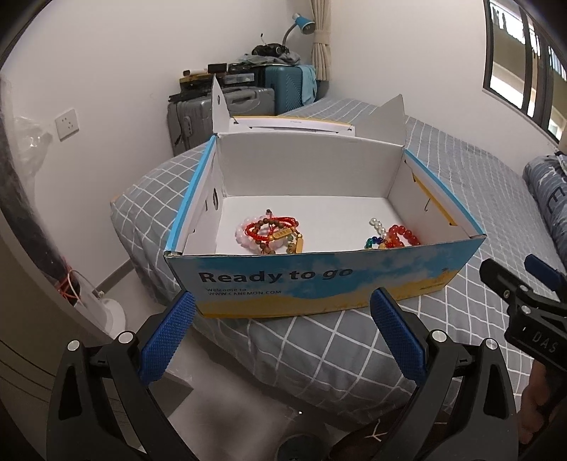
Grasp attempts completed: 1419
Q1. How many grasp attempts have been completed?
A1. 1419 grasp attempts have been completed.

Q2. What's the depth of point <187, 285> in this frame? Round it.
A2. ~17 cm

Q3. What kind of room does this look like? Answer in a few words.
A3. A bedroom

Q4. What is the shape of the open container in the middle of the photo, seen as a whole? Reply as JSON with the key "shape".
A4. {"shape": "rectangular"}

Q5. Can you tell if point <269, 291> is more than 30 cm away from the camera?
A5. no

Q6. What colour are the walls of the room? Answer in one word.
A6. White

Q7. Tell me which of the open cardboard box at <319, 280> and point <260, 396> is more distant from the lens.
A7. point <260, 396>

